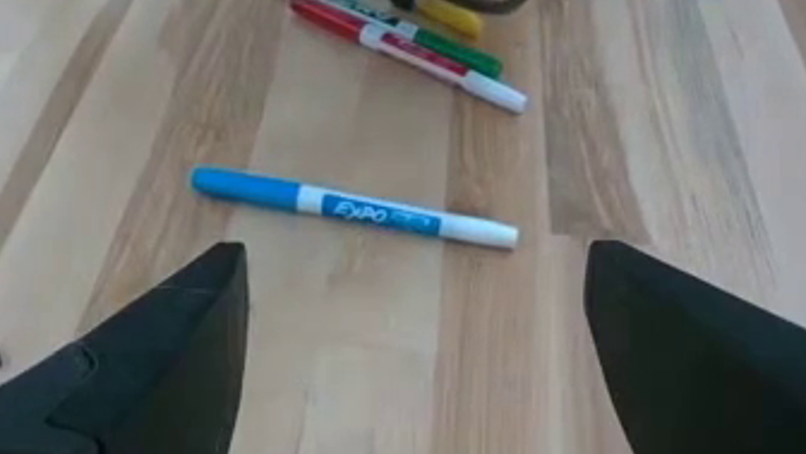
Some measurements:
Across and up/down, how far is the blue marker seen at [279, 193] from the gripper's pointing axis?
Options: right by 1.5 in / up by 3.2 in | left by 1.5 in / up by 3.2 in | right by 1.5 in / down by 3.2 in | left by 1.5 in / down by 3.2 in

left by 1.5 in / down by 3.2 in

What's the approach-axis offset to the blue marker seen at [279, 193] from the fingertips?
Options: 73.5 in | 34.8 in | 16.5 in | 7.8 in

7.8 in

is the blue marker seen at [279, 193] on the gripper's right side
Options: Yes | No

No

